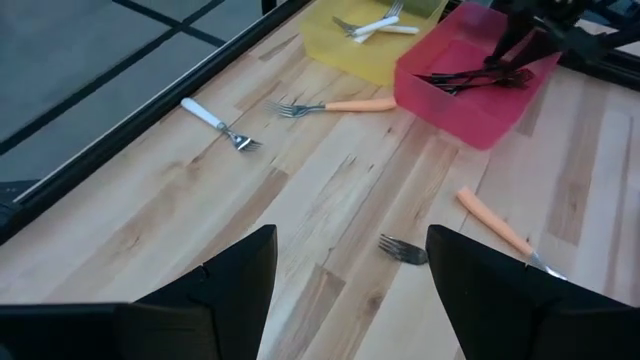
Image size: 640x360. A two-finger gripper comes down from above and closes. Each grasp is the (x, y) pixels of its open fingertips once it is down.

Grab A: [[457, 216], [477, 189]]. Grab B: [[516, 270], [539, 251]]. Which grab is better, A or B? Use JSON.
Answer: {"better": "A", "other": "misses"}

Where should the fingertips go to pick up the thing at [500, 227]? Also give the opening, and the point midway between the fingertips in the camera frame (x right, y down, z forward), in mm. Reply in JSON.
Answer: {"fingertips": [[481, 229], [497, 212]], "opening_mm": 37, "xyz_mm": [211, 48, 409]}

